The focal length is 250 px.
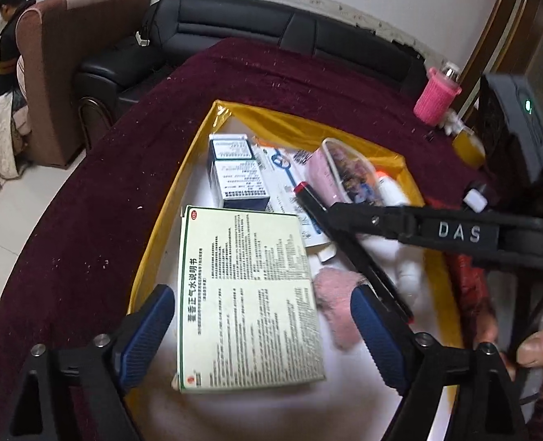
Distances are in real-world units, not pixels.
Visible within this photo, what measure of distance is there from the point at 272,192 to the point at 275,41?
53.62 inches

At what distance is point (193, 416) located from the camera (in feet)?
0.344

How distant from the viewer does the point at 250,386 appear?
0.303 feet

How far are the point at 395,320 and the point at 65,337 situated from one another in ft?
0.581

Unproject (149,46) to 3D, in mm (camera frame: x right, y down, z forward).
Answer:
(-661, -954, 1009)

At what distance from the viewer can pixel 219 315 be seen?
0.109m

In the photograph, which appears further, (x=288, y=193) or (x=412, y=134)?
(x=412, y=134)

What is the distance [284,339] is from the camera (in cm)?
11.0

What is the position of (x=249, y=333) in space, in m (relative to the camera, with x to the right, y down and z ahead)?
(-0.010, 0.053, 0.108)

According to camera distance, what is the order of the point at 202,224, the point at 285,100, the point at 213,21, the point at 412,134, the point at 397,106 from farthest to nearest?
the point at 213,21
the point at 397,106
the point at 412,134
the point at 285,100
the point at 202,224

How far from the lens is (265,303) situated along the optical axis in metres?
0.119

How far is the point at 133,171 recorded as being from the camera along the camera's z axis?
0.646ft

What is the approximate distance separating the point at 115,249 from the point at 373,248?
214 mm

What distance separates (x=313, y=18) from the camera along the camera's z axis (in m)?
1.088

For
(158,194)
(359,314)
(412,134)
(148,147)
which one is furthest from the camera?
(412,134)

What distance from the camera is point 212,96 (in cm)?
31.0

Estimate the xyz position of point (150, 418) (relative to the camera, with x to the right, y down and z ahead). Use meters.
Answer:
(-0.067, 0.113, 0.096)

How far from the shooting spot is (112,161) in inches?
7.71

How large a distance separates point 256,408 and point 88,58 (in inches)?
55.35

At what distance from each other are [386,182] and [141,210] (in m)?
0.242

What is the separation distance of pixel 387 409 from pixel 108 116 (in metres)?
1.340

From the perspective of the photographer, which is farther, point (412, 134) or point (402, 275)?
point (412, 134)

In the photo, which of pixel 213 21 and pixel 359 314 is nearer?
pixel 359 314
